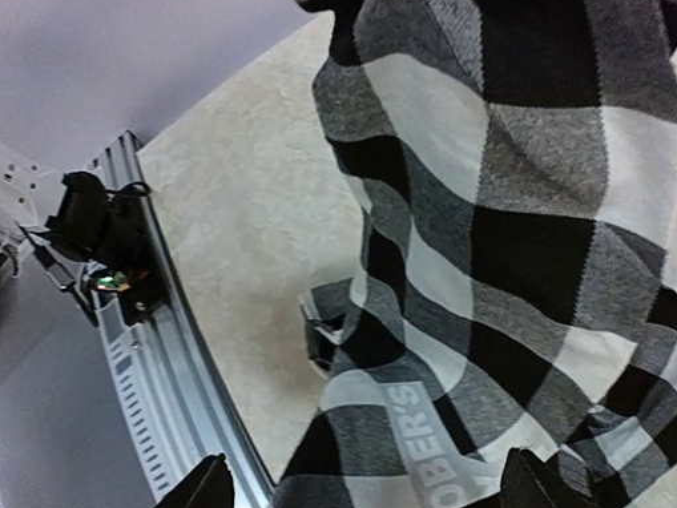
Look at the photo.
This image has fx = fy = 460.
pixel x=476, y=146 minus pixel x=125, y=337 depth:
-0.390 m
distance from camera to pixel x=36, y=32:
0.440 m
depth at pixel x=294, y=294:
0.444 m
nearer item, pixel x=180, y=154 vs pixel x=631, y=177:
Pixel x=631, y=177
